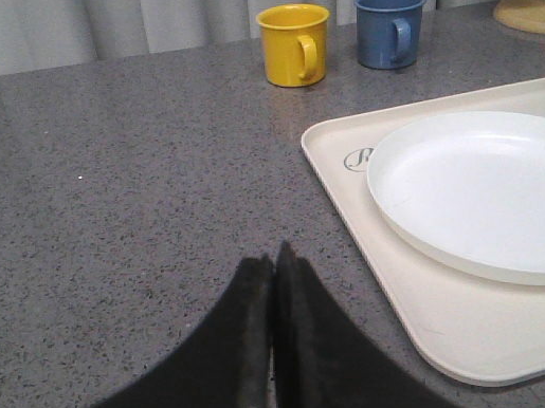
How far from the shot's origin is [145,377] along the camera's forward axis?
0.237ft

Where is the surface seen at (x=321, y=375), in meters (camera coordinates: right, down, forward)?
(0.007, 0.024, 0.074)

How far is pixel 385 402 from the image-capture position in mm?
68

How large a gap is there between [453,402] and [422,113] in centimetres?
29.2

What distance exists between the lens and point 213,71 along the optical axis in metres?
0.618

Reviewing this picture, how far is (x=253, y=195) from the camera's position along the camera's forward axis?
15.82 inches

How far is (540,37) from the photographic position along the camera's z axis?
2.047ft

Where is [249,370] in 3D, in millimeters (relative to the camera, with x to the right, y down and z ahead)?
(-3, 23, 75)

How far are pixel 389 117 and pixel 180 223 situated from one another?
218mm

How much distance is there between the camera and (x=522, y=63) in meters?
0.565

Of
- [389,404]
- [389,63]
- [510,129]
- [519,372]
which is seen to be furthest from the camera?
[389,63]

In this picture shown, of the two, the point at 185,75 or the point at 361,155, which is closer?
the point at 361,155

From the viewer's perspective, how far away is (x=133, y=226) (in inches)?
14.98

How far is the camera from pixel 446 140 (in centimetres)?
43.3

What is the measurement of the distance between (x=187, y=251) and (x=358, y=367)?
28.6cm

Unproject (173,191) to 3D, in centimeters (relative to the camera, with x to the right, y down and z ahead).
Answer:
(-7.9, -1.0, 41.3)

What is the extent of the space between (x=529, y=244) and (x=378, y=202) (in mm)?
97

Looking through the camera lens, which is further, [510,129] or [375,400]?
[510,129]

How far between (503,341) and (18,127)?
481 mm

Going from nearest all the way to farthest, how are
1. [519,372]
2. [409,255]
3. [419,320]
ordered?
[519,372] → [419,320] → [409,255]

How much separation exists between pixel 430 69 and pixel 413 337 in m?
0.388

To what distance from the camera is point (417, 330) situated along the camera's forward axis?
28.6cm

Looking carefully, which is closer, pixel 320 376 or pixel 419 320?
pixel 320 376
